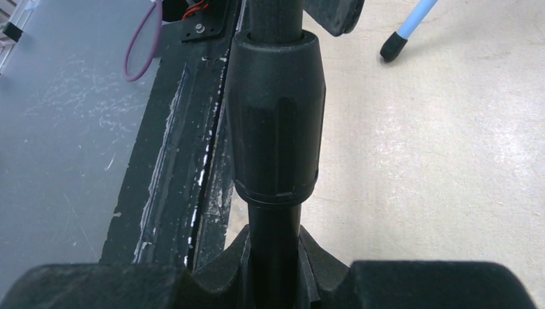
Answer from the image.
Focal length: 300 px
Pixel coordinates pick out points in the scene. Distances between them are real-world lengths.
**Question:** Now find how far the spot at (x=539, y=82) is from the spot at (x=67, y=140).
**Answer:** about 574 millimeters

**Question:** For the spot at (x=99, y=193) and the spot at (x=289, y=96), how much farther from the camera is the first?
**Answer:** about 319 millimeters

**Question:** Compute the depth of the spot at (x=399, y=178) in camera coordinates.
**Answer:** about 273 millimeters

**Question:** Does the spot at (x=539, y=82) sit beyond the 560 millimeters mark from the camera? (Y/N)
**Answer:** N

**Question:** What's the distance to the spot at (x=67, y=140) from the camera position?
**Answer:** about 449 millimeters

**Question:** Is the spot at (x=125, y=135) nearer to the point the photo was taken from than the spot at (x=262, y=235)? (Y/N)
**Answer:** N

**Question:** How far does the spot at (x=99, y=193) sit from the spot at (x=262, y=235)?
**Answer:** about 365 millimeters

